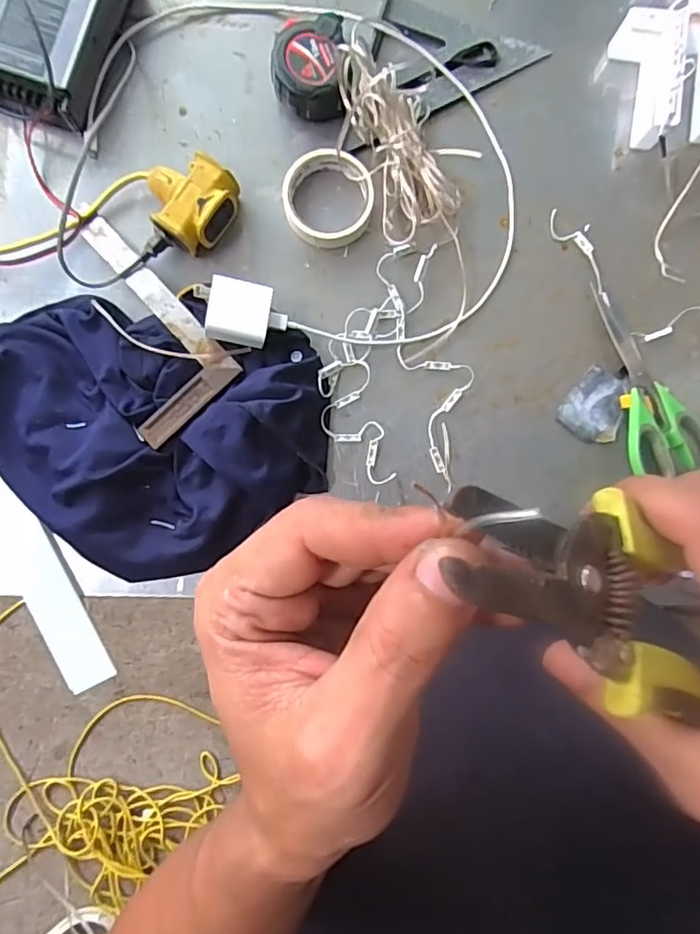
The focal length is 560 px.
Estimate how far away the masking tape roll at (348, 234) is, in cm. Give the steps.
Edges: (327, 147), (327, 249)
Actual size ~ 10.2 cm
Size in pixels = 249 - 147 = 102 px
Depth = focal length * actual size / size in pixels = 560 * 10.2 / 102 = 56.0 cm
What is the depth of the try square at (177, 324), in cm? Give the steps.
Edges: (82, 230), (227, 386)
Actual size ~ 20.8 cm
Size in pixels = sqrt((227 - 82)**2 + (386 - 230)**2) = 213 px
Depth = focal length * actual size / size in pixels = 560 * 20.8 / 213 = 54.7 cm
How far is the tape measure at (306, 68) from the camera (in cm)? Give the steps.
Edges: (313, 17), (313, 122)
Actual size ~ 10.5 cm
Size in pixels = 122 - 17 = 105 px
Depth = focal length * actual size / size in pixels = 560 * 10.5 / 105 = 56.0 cm
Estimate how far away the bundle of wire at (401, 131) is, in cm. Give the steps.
Edges: (351, 38), (412, 242)
Actual size ~ 21.0 cm
Size in pixels = sqrt((412 - 351)**2 + (242 - 38)**2) = 213 px
Depth = focal length * actual size / size in pixels = 560 * 21.0 / 213 = 55.2 cm
